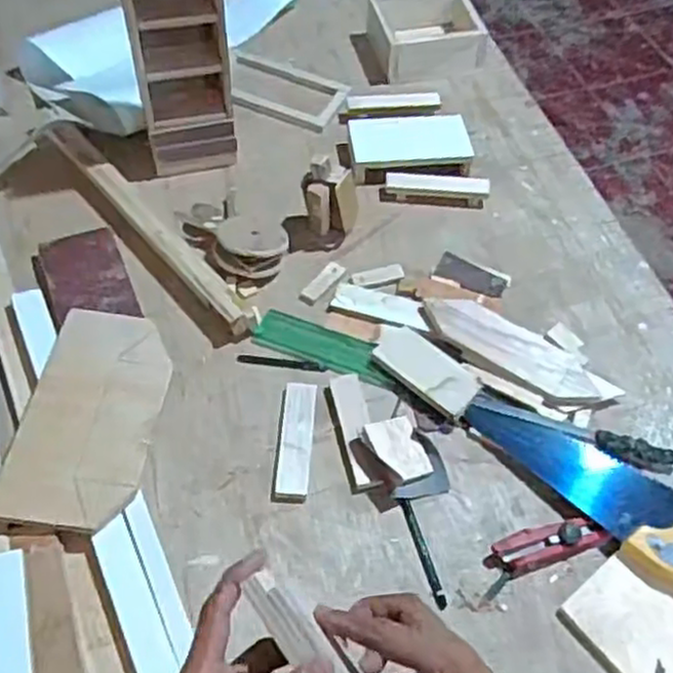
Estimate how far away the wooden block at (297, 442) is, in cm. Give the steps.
Endpoints: (301, 383), (289, 502)
True span ≈ 12.5 cm
Span in pixels = √((301 − 289)² + (502 − 383)²) = 120 px
Focal length ≈ 750 px
Depth = focal length × true span ÷ span in pixels = 750 × 12.5 ÷ 120 = 78.1 cm
